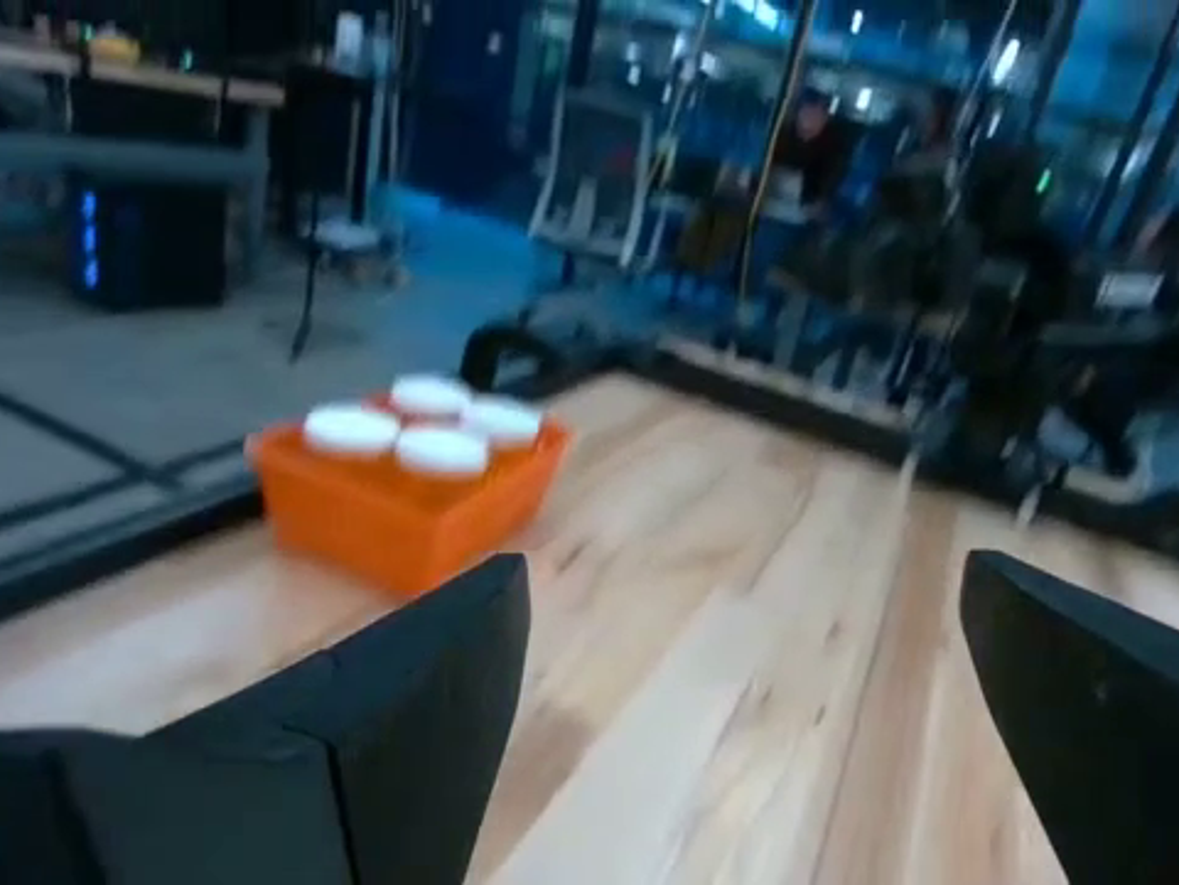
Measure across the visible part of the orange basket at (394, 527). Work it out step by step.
Physical span ≈ 14.5 cm
Opposite edges: (267, 514), (537, 509)
Span in the image = sqrt((537 - 267)^2 + (514 - 509)^2) = 270 px
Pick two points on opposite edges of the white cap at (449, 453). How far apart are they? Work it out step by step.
Physical span ≈ 4.5 cm
Opposite edges: (395, 446), (488, 459)
Span in the image = sqrt((488 - 395)^2 + (459 - 446)^2) = 94 px
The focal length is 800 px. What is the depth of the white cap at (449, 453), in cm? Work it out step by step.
Distance from the camera = focal length * physical span / span in the image = 800 * 4.5 / 94 = 38.3 cm
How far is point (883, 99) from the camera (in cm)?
349.1
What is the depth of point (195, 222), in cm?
293.1
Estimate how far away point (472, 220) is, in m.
4.350
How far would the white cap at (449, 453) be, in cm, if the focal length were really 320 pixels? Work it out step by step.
Distance from the camera = focal length * physical span / span in the image = 320 * 4.5 / 94 = 15.3 cm
